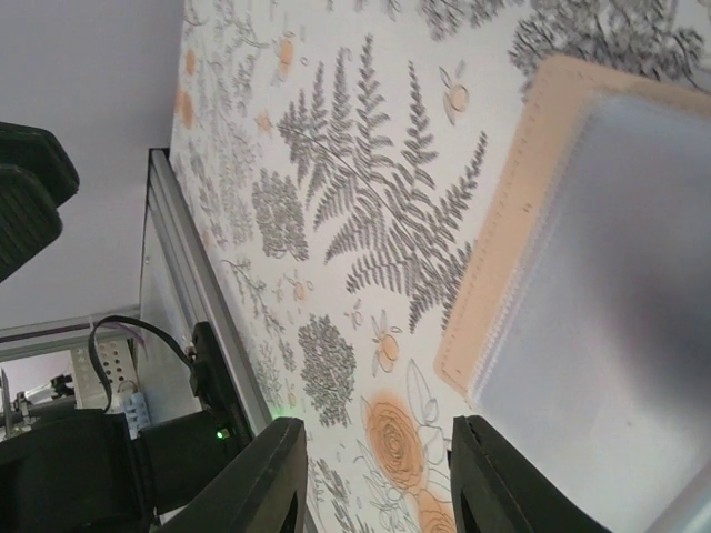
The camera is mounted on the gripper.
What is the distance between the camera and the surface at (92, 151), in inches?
Roughly 19.1 in from the viewpoint.
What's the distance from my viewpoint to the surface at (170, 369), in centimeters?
The depth is 55.0 cm.
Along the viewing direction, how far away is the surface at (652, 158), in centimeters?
Approximately 9.8 cm.
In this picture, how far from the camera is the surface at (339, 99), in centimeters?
The depth is 20.6 cm.
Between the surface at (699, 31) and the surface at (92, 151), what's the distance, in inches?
20.4 in or so.
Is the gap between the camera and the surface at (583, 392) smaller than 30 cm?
Yes.
